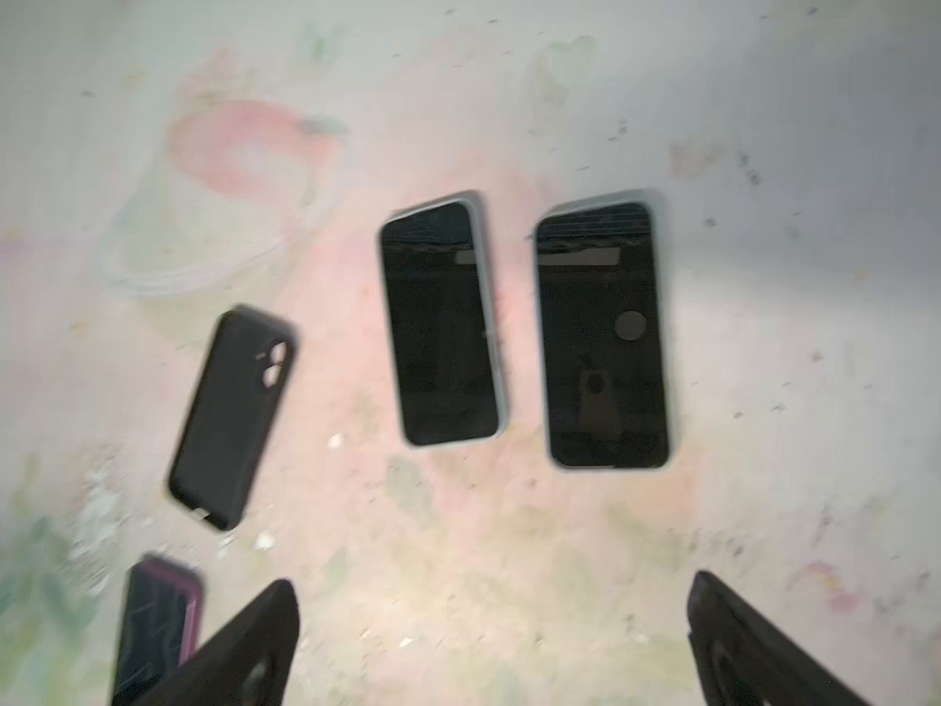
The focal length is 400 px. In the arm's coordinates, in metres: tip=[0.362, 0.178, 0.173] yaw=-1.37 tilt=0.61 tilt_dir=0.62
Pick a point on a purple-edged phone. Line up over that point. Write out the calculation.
Purple-edged phone: pixel (164, 586)
Where the gripper would land: (552, 475)
Error right in the image ≈ -0.306 m
Error up in the image ≈ -0.091 m
Image right, in the arm's axes = (cos(yaw), sin(yaw)) = (cos(-1.37), sin(-1.37)) = (0.199, -0.980)
Image up, in the arm's axes = (-sin(yaw), cos(yaw)) = (0.980, 0.199)
Move = error right × image right + error up × image up = -0.306 × (0.199, -0.980) + (-0.091) × (0.980, 0.199) = (-0.150, 0.282) m
Target = tip + move = (0.362, 0.178) + (-0.150, 0.282) = (0.212, 0.460) m
Length of the move = √((-0.150)² + 0.282²) = 0.319 m
Lined up before the move (within 0.02 m)? 0.319 ≥ 0.02, so no
